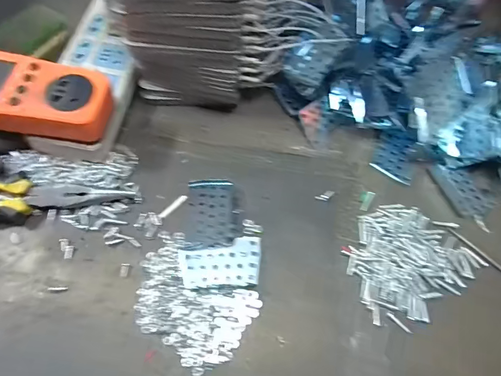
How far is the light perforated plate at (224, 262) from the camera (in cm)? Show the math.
Edge pixels: (178, 264), (260, 260)
Physical size: about 7.4 cm
Size in pixels = sqrt((260 - 178)^2 + (264 - 260)^2) = 82 px
Focal length: about 360 px
Distance from the camera = focal length * physical size / size in pixels = 360 * 7.4 / 82 = 32.5 cm
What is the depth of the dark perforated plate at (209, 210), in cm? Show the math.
Edge pixels: (209, 179), (209, 247)
Physical size: about 6.4 cm
Size in pixels = 247 - 179 = 68 px
Distance from the camera = focal length * physical size / size in pixels = 360 * 6.4 / 68 = 33.9 cm
